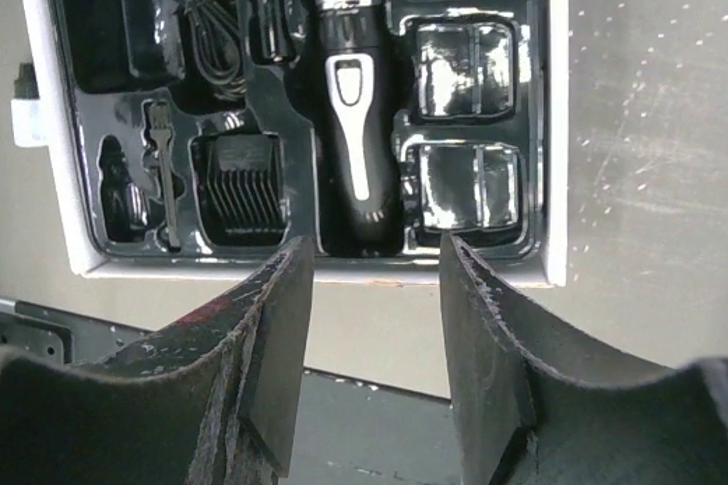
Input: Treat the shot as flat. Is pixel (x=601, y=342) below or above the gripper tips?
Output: Below
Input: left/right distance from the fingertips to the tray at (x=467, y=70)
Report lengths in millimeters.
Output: Right by 42 mm
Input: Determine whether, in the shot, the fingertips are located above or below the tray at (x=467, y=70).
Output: Below
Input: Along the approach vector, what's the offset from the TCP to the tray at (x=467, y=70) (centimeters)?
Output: Approximately 13.0 cm
